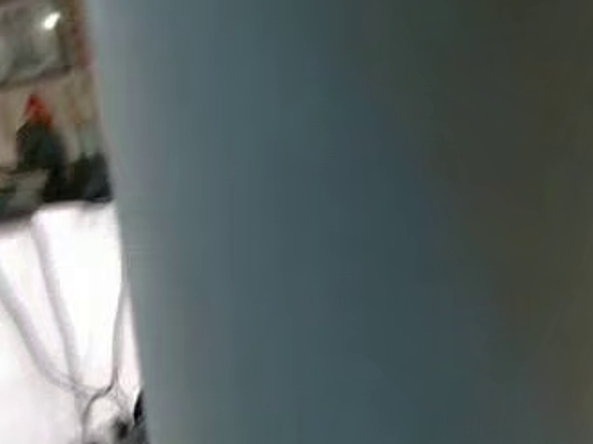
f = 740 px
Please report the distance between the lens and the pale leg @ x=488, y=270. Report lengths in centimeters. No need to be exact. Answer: 4
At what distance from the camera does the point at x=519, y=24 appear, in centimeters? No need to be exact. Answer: 4
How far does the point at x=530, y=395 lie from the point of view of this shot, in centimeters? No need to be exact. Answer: 4
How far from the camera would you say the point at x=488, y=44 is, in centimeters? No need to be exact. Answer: 4
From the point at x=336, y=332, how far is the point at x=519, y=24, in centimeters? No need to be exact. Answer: 2
